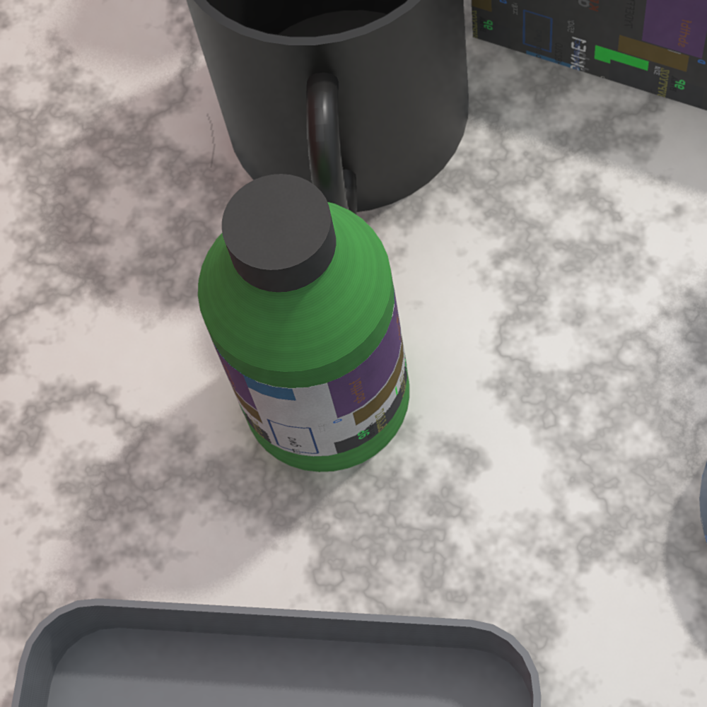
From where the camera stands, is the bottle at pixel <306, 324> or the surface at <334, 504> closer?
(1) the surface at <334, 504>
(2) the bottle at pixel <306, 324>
2
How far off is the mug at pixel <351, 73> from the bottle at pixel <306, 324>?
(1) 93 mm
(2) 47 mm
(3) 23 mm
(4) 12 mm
1
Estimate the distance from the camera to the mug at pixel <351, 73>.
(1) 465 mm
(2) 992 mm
1
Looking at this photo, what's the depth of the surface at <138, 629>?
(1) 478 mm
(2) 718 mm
1
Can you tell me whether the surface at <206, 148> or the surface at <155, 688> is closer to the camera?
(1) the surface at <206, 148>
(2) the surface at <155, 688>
2
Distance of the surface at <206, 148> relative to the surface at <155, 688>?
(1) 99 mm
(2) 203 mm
2
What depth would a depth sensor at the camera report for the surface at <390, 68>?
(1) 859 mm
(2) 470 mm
2
